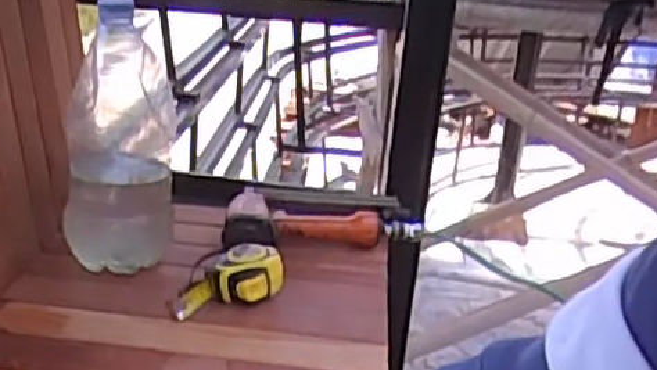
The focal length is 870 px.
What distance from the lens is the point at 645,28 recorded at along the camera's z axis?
2.41m

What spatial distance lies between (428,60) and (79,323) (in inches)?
26.80

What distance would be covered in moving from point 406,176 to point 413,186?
17mm

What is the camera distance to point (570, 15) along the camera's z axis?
234.8 cm

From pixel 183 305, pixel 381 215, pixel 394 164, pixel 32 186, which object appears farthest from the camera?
pixel 394 164

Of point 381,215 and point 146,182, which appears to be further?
point 381,215

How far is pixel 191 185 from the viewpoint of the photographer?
1240 mm

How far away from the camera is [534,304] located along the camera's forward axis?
246.4 cm

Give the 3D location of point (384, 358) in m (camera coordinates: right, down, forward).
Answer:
(0.054, 0.171, 0.870)

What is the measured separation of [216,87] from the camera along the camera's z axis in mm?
2491

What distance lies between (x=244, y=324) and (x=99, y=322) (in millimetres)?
150

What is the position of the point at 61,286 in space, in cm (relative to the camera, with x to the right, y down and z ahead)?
(-30.0, 11.4, 95.0)

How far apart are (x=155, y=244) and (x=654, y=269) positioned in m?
0.75

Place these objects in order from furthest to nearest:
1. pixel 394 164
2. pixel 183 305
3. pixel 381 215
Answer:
pixel 394 164
pixel 381 215
pixel 183 305

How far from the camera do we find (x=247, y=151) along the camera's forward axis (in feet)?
8.51

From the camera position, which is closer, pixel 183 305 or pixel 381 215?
pixel 183 305

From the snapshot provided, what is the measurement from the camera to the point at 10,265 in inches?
36.40

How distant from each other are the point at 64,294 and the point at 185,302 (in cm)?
14.1

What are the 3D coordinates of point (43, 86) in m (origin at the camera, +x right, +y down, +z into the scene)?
(-0.369, -0.128, 1.095)

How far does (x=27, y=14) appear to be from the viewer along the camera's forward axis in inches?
40.80

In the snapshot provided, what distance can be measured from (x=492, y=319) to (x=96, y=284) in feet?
5.48

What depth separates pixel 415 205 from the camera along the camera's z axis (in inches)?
48.05
